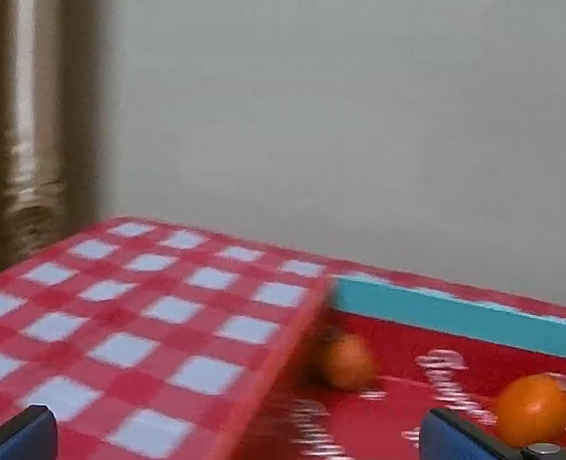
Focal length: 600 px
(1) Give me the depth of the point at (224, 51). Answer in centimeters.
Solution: Maybe 56.9 centimeters.
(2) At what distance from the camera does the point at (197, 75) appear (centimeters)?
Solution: I'd say 58.4 centimeters.
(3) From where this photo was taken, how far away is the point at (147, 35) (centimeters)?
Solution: I'd say 58.8 centimeters.
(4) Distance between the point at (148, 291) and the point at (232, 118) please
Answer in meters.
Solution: About 0.225 meters, straight-line.
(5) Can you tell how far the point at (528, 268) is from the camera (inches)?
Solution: Depth: 20.9 inches.
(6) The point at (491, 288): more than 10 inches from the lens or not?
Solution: Yes.
